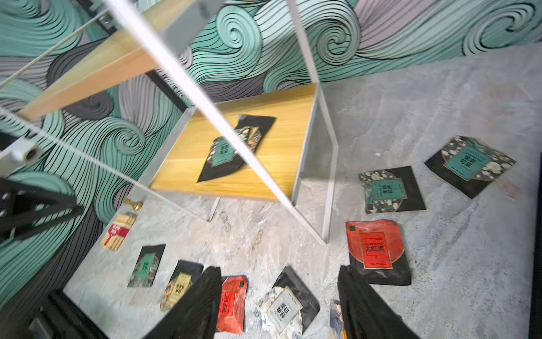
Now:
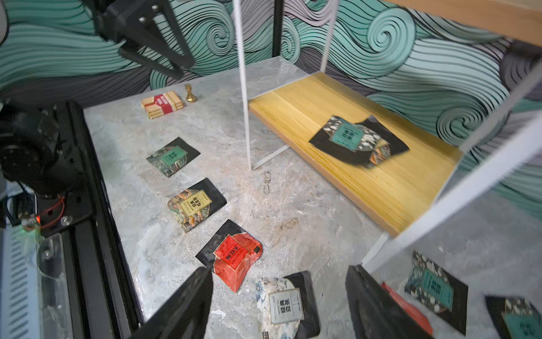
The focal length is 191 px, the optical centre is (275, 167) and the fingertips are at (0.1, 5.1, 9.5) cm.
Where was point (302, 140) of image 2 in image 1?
[195, 183]
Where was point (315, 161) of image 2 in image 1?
[209, 192]
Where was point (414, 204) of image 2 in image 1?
[292, 162]
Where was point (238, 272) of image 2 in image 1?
[236, 314]
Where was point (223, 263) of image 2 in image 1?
[222, 318]
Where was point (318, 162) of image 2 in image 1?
[211, 191]
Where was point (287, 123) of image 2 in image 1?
[181, 178]
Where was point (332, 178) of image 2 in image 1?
[229, 195]
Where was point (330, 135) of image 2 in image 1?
[211, 161]
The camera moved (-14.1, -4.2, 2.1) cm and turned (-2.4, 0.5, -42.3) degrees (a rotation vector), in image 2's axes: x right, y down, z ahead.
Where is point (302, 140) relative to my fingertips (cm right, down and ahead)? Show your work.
Match in image 1: (195, 183)
Lens distortion: small
Without the rotation = (195, 183) rotated by (2.4, -0.5, 42.3) degrees = (206, 117)
Shift in x = 206 − 302 = -96 px
Pixels from centre = 206 − 275 = -69 px
Depth = (focal length × move right − pixels from centre × move ahead) / shift = (191 × (-14.1) − (-69) × 2.1) / (-96) = (-2693.1 − (-144.9)) / (-96) = -2548.2 / (-96) = 26.5 cm
Right of the camera ≈ 3.8 cm
Down from the camera ≈ -3.4 cm
From the fingertips = (right, down, depth) − fingertips = (3.8, -3.4, 26.5) − (0.1, 5.1, 9.5) = (3.7, -8.5, 17.0) cm
Between the fingers? no
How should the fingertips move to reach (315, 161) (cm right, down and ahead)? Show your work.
Match in image 1: (209, 192)
Lens distortion: small
Without the rotation = (209, 192) rotated by (2.4, -0.5, 42.3) degrees = (210, 133)
Shift in x = 210 − 315 = -105 px
Pixels from centre = 210 − 275 = -65 px
Depth = (focal length × move right − pixels from centre × move ahead) / shift = (191 × (-14.1) − (-65) × 2.1) / (-105) = (-2693.1 − (-136.5)) / (-105) = -2556.6 / (-105) = 24.3 cm
Right of the camera = (x − centre x) × depth / focal length = (315 − 275) × 24.3 / 191 = 5.1 cm
Down from the camera = (y − centre y) × depth / focal length = (161 − 167) × 24.3 / 191 = -0.8 cm
From the fingertips = (right, down, depth) − fingertips = (5.1, -0.8, 24.3) − (0.1, 5.1, 9.5) = (5.0, -5.9, 14.8) cm
Between the fingers? no
